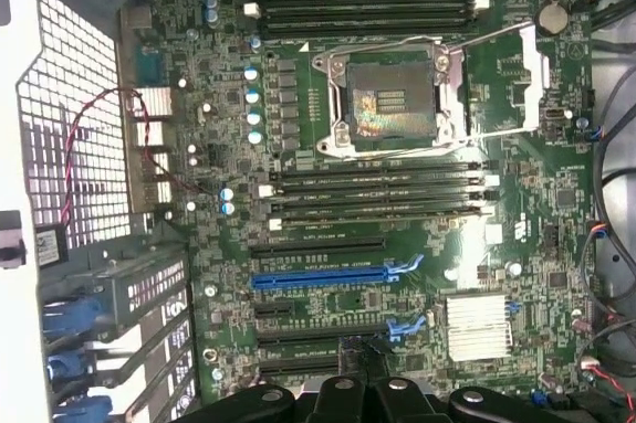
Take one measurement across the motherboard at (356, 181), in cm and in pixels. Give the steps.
Actual size: about 28.5 cm
Endpoints: (174, 187), (590, 175)
Size in the image = sqrt((590 - 174)^2 + (187 - 175)^2) = 416 px
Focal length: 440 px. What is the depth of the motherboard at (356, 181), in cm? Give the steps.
Distance from the camera = focal length * actual size / size in the image = 440 * 28.5 / 416 = 30.1 cm
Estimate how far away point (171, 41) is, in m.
0.283
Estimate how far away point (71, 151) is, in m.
0.193
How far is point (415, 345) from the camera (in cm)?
30.4
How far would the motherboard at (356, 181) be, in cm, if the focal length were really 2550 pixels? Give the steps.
Distance from the camera = focal length * actual size / size in the image = 2550 * 28.5 / 416 = 174.7 cm
